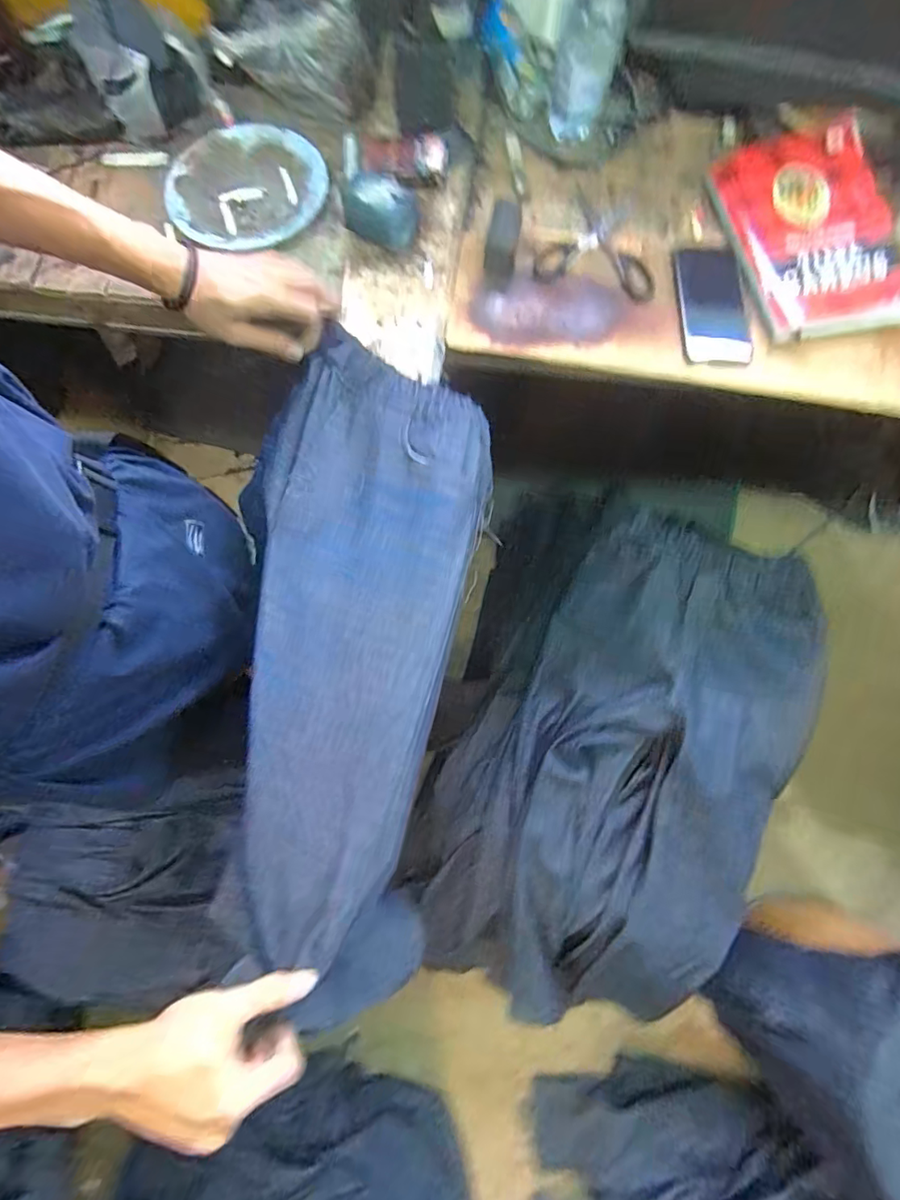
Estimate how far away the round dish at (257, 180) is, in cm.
65.2
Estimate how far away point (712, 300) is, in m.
0.612
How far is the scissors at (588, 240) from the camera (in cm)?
63.9
